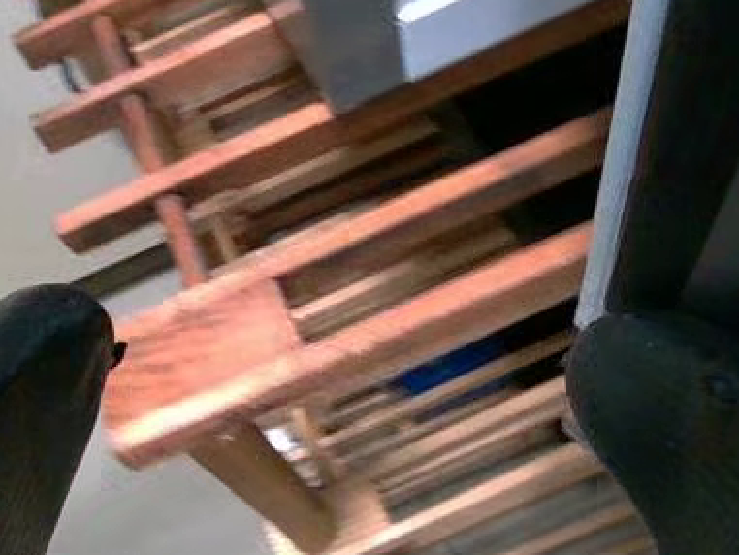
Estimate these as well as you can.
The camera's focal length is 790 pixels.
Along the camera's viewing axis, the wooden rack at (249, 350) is 187 millimeters out.
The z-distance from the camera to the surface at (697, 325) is 88 millimeters.
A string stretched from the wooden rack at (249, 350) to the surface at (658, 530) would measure 114 millimeters.
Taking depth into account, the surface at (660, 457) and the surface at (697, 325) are 15 millimeters apart.
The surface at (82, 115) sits 260 millimeters from the camera.
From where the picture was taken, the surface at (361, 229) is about 201 millimeters away.
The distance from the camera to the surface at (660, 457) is 90 millimeters.
